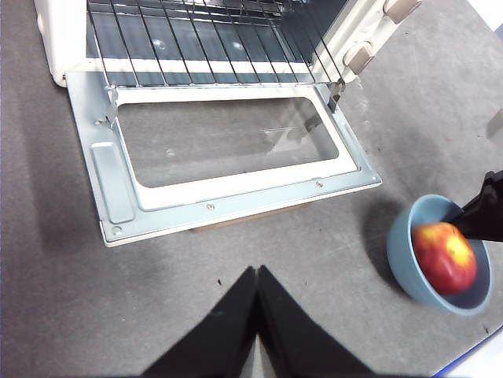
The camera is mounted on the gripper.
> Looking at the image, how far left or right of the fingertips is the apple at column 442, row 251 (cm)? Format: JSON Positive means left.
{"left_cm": -18.9}
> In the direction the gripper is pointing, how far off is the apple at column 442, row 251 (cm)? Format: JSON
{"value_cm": 21.8}
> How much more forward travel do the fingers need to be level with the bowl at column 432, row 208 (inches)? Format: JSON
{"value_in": 10.9}
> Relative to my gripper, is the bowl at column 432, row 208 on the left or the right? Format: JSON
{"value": "right"}
